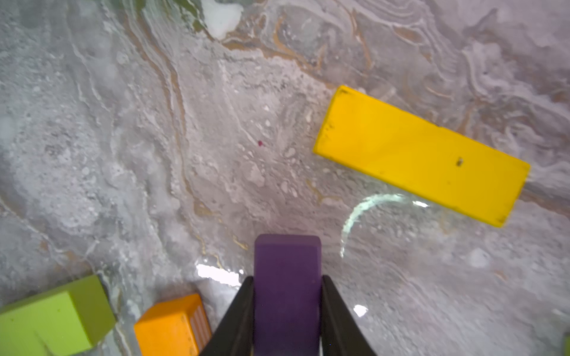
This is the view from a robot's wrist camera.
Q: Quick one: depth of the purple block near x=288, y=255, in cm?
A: 8.5 cm
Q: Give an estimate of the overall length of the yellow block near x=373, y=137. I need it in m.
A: 0.091 m
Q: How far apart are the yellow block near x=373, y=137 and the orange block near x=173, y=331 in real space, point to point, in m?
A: 0.127 m
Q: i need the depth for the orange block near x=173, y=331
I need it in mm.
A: 97 mm
